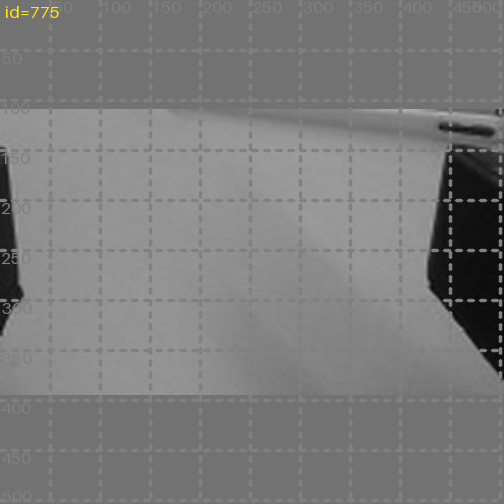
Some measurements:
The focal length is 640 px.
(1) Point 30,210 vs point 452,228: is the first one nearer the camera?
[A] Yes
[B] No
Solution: [B] No
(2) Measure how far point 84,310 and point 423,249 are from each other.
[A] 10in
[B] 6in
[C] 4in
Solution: [C] 4in
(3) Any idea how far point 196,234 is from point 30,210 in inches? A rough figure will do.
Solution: 2in
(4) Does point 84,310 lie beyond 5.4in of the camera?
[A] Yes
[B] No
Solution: [A] Yes
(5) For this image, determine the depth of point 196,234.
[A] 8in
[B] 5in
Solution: [A] 8in
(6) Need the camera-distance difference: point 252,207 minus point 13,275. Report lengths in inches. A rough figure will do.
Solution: 4in
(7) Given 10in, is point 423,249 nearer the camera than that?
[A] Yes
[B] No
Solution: [A] Yes
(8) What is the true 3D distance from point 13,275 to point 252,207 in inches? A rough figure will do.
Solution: 4in
